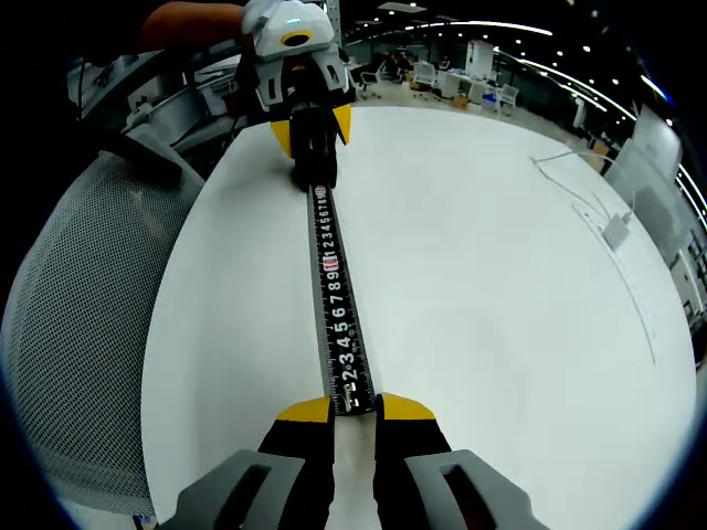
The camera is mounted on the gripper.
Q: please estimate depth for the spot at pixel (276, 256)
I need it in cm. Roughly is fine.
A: 18 centimeters
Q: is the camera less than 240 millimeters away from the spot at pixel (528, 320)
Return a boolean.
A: true
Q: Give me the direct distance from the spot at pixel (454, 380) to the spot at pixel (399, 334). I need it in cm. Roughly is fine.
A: 5 centimeters
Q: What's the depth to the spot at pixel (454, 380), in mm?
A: 126 millimeters
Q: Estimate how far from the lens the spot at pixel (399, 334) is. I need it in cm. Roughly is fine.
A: 15 centimeters
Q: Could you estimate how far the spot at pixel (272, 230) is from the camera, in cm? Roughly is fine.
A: 20 centimeters
